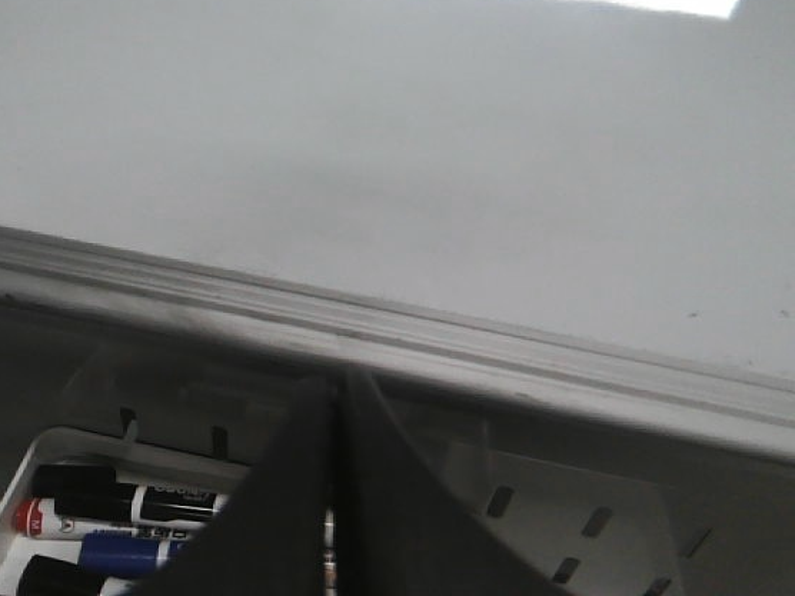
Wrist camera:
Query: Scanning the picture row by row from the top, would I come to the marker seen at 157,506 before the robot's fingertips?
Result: no
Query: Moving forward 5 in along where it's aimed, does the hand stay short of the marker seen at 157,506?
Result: no
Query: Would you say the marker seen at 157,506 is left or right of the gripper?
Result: left
